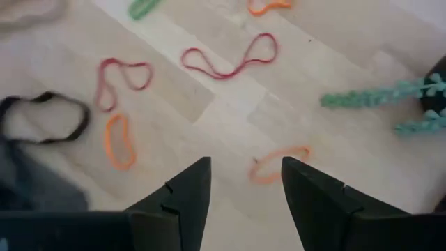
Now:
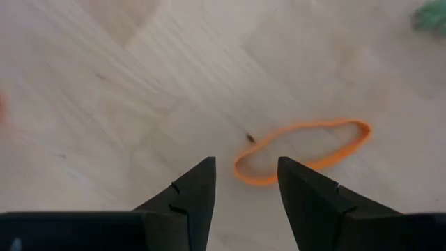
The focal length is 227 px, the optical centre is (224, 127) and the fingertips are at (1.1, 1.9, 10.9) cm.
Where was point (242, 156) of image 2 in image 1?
[252, 170]
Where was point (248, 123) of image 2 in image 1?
[252, 153]
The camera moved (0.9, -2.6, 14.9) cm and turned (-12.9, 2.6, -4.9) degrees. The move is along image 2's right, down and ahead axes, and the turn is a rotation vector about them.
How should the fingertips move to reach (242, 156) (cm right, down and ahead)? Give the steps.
Match in image 1: (252, 170)
Lens distortion: small
Corrected for the turn = (252, 170) rotated by (12.9, -2.6, 4.9) degrees = (240, 120)
Shift in y = 120 - 156 = -36 px
Pixels from centre = 120 - 127 = -7 px
Depth = (focal length * move down - pixels from centre * move ahead) / shift = (227 * (-2.6) - (-7) * 14.9) / (-36) = (-590.2 - (-104.3)) / (-36) = -485.9 / (-36) = 13.5 cm
Right of the camera = (x - centre x) * depth / focal length = (242 - 224) * 13.5 / 227 = 1.1 cm
Down from the camera = (y - centre y) * depth / focal length = (156 - 127) * 13.5 / 227 = 1.7 cm
From the fingertips = (right, down, depth) - fingertips = (1.1, 1.7, 13.5) - (1.1, 1.9, 10.9) = (0.0, -0.2, 2.6) cm
Between the fingers? no
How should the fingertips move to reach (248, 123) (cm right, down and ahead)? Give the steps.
Match in image 1: (252, 153)
Lens distortion: small
Corrected for the turn = (252, 153) rotated by (12.9, -2.6, 4.9) degrees = (241, 104)
Shift in y = 104 - 123 = -19 px
Pixels from centre = 104 - 127 = -23 px
Depth = (focal length * move down - pixels from centre * move ahead) / shift = (227 * (-2.6) - (-23) * 14.9) / (-19) = (-590.2 - (-342.7)) / (-19) = -247.5 / (-19) = 13.0 cm
Right of the camera = (x - centre x) * depth / focal length = (248 - 224) * 13.0 / 227 = 1.4 cm
Down from the camera = (y - centre y) * depth / focal length = (123 - 127) * 13.0 / 227 = -0.2 cm
From the fingertips = (right, down, depth) - fingertips = (1.4, -0.2, 13.0) - (1.1, 1.9, 10.9) = (0.3, -2.1, 2.1) cm
Between the fingers? no
